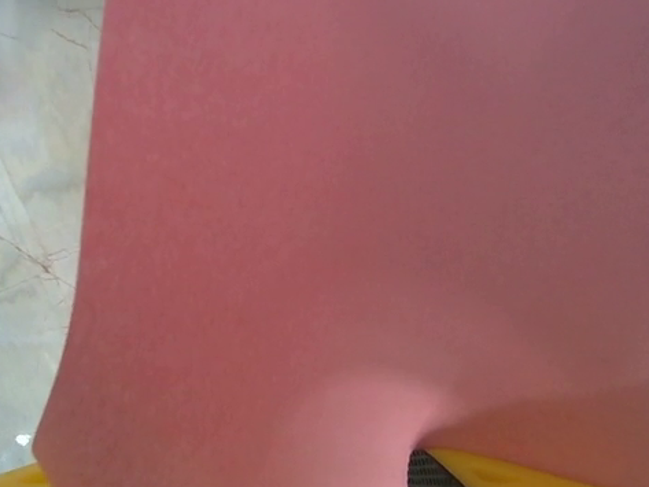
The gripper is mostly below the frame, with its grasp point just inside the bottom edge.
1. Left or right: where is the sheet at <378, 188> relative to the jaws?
Right
